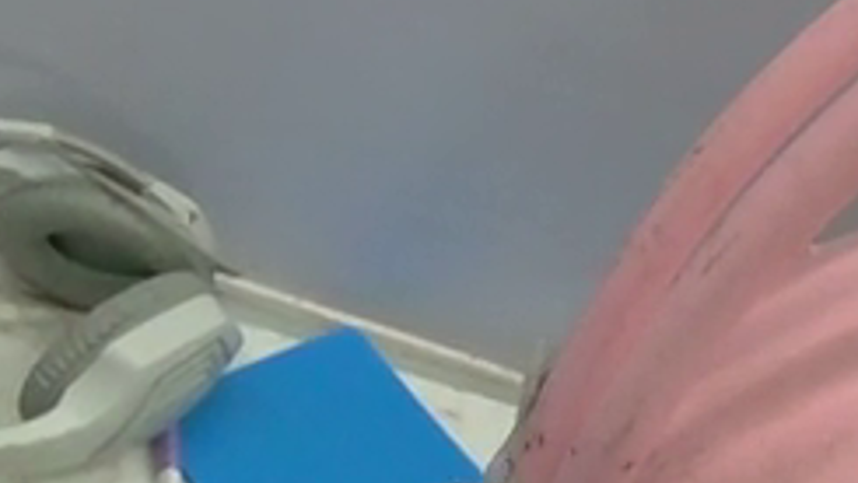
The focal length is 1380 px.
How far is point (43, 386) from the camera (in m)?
0.669
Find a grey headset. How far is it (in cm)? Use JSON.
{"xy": [92, 232], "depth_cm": 72.2}
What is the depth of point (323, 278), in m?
0.855
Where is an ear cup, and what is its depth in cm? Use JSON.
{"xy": [141, 302], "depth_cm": 68.3}
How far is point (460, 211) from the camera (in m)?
0.809
